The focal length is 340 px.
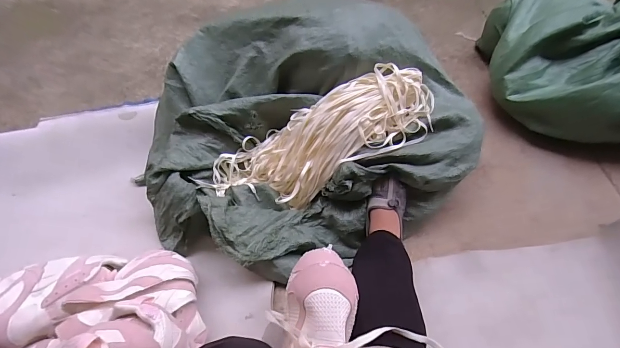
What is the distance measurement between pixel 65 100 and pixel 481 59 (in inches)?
57.64

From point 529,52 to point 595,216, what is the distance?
0.488m

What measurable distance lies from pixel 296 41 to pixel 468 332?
73.6cm

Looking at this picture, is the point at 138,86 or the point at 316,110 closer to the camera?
the point at 316,110

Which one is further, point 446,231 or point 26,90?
point 26,90

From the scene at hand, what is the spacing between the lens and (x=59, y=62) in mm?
1195

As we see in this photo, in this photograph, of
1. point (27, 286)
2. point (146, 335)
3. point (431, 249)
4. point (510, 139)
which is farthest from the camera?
point (510, 139)

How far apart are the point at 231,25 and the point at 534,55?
87.5cm

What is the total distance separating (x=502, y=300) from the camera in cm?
72.9

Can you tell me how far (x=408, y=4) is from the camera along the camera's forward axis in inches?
60.34

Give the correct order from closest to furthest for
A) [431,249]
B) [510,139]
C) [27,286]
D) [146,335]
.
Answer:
[146,335]
[27,286]
[431,249]
[510,139]

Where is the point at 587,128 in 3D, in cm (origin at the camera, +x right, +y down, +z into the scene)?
(75.2, -12.5, 91.9)

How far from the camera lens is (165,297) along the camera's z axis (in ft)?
2.003

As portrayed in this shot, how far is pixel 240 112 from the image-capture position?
0.801 metres

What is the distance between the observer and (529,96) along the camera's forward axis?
37.92 inches

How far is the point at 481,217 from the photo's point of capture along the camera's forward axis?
879mm

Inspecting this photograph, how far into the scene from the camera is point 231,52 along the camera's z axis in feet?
2.755

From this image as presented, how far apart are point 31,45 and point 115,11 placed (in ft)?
1.107

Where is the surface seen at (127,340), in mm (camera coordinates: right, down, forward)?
(-241, 220, 448)

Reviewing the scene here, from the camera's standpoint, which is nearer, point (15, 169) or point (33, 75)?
point (15, 169)

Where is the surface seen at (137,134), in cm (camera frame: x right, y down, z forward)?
(-49.6, -11.3, 97.7)

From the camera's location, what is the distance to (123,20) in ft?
4.458

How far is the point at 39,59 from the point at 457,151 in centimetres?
139.1
